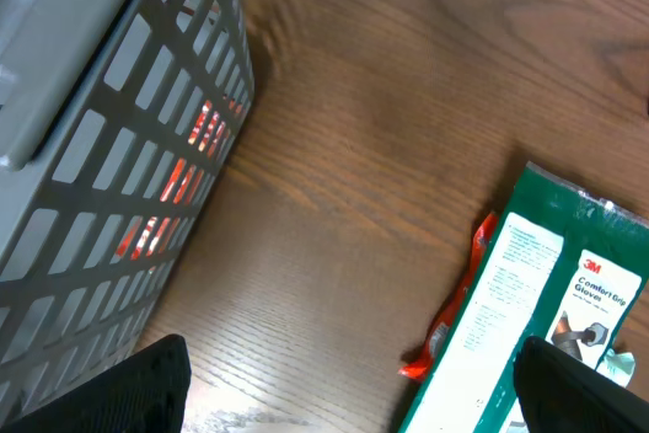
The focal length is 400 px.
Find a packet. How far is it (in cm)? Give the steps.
Location: (574, 252)
Opposite edges: (466, 300), (598, 363)
Size in pixels = √((598 − 466)² + (363 − 300)²) = 146 px
Actual size ≈ 12.4 cm
Distance = focal length × actual size ÷ size in pixels = 400 × 12.4 ÷ 146 = 34.0 cm
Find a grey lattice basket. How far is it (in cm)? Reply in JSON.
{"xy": [71, 229], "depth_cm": 15.2}
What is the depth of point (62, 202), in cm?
13.8
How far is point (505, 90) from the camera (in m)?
0.386
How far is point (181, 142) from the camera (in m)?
0.213
